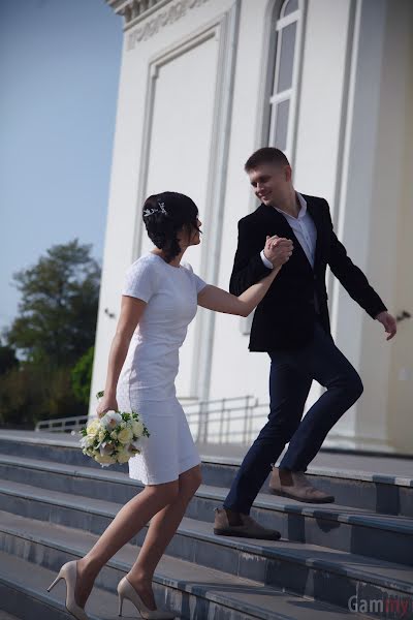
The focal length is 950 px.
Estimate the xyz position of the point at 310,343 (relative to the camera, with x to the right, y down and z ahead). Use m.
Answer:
(0.52, 0.17, 4.79)

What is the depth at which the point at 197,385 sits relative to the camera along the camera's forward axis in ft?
50.6

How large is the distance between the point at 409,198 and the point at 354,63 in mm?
1899

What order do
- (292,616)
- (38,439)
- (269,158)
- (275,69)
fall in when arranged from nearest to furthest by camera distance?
(292,616)
(269,158)
(38,439)
(275,69)

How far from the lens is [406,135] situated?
39.1 ft

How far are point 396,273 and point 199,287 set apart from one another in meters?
7.80

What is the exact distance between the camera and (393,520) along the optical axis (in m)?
4.57

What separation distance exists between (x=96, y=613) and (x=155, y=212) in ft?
6.40

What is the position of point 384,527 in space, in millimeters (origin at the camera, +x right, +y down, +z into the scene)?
(836, 1020, 4438)

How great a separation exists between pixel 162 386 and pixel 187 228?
0.71m

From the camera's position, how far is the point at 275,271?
14.5ft

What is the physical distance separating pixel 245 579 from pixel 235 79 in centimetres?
1176

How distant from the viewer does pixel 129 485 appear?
264 inches

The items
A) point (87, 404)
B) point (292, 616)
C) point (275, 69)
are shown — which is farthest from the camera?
point (87, 404)

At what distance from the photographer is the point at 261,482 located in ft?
15.6

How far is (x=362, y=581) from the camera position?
4.04m

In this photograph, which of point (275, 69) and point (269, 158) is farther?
point (275, 69)

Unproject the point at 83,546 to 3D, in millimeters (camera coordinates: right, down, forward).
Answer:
(-768, 1469, 5891)

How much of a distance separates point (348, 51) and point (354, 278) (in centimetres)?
793

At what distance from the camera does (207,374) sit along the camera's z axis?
15180 mm

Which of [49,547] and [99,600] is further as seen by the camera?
[49,547]

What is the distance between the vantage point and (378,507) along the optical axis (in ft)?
16.2

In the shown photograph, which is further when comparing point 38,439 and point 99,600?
point 38,439
